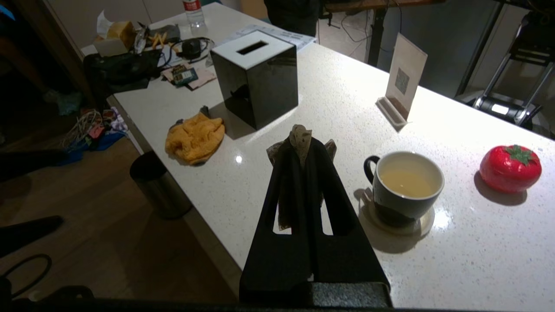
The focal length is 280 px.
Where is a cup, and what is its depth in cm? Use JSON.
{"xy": [407, 180], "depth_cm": 42.6}
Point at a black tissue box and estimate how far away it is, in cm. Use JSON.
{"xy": [255, 59], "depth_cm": 57.2}
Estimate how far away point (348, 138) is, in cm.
59.2
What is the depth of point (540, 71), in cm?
111.8
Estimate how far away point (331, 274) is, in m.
0.069
